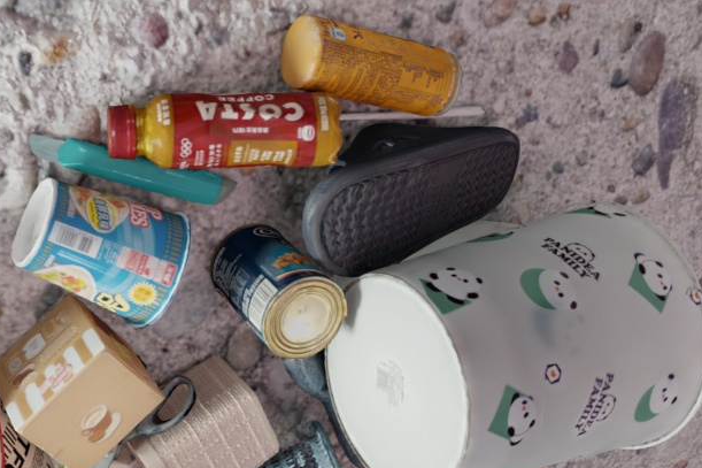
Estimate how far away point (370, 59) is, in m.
0.822
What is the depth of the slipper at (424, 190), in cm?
91.2
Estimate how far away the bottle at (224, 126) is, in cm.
80.3
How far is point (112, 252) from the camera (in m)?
0.749
